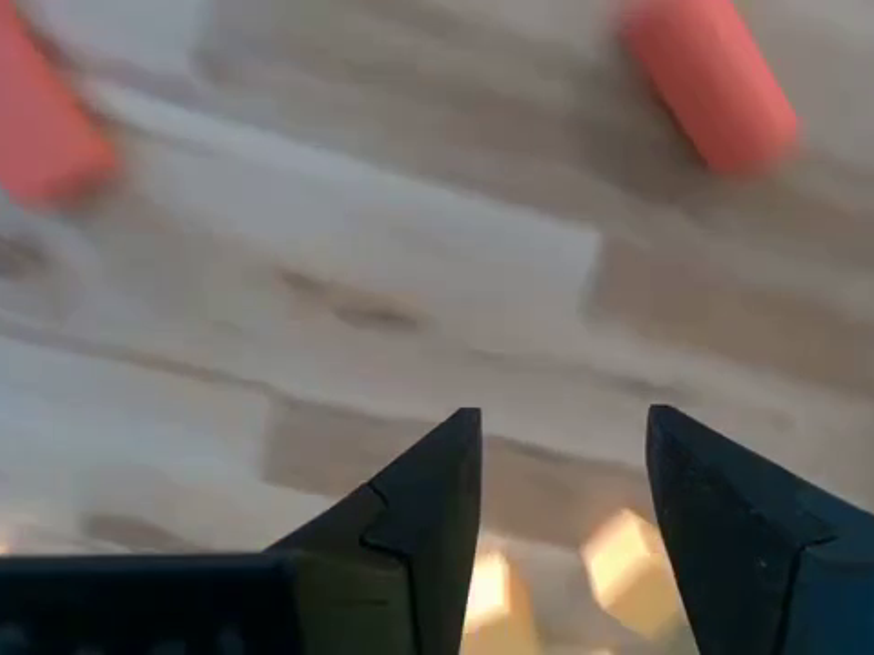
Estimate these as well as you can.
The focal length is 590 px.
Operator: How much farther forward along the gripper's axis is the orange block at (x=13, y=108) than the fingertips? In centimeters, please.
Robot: 9.1
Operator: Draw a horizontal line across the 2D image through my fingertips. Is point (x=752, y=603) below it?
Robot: yes
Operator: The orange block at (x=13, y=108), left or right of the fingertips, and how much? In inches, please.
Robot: left by 6.4
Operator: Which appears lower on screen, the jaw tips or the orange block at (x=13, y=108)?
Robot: the jaw tips
